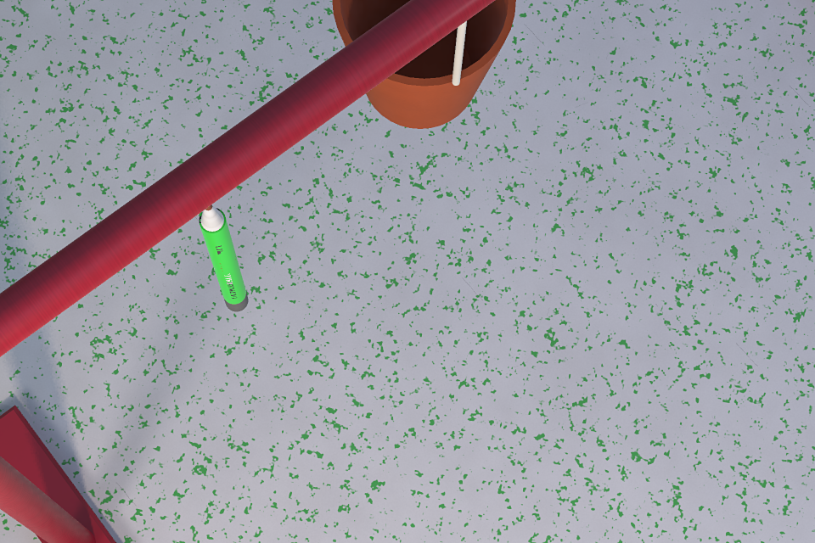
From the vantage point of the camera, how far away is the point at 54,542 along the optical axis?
915 millimetres

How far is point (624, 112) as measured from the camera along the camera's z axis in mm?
1070

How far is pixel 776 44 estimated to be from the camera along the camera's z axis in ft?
3.55

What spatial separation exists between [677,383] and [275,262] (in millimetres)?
224

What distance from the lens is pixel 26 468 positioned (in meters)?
1.00

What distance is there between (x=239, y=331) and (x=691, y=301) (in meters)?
0.24

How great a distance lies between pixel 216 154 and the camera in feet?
2.06

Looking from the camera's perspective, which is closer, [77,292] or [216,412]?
[77,292]

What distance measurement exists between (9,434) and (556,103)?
344 millimetres

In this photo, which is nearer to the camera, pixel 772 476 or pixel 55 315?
pixel 55 315

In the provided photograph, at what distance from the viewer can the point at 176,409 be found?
1025mm

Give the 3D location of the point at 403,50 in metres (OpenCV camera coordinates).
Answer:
(-0.001, -0.073, 0.640)

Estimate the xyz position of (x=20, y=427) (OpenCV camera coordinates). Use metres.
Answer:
(-0.200, 0.081, 1.009)

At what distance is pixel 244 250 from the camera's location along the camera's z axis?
1047 mm

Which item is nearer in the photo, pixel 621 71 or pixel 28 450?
pixel 28 450

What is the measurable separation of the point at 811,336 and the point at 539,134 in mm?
182

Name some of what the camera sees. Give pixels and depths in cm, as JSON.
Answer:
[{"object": "pen", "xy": [223, 258], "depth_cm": 70.9}]

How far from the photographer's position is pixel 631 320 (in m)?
1.04
